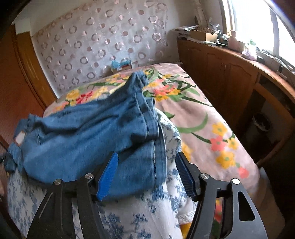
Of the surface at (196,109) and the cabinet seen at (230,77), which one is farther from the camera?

The cabinet seen at (230,77)

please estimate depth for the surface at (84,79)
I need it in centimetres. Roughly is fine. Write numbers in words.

One hundred eighty-two centimetres

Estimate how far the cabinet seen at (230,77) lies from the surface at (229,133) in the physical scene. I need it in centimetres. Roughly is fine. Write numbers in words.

Seventy-one centimetres

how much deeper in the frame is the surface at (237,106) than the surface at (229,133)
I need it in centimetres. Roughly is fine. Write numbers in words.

Thirty-five centimetres

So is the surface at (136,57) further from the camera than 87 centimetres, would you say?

Yes

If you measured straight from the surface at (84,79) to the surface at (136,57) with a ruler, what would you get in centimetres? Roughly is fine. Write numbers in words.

One hundred two centimetres

